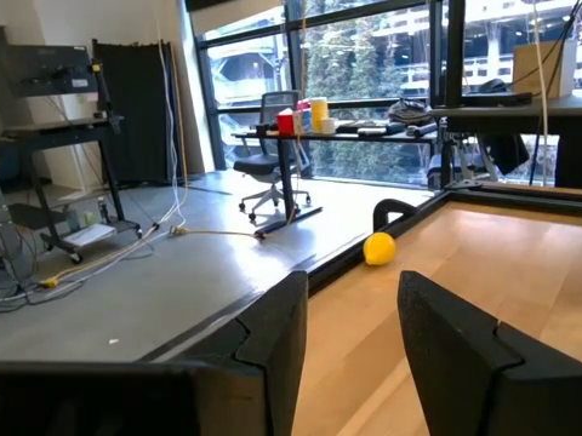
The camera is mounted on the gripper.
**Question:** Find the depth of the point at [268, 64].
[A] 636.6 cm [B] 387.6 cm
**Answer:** B

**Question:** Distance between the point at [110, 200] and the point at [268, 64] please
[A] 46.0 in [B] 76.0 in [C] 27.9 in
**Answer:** B

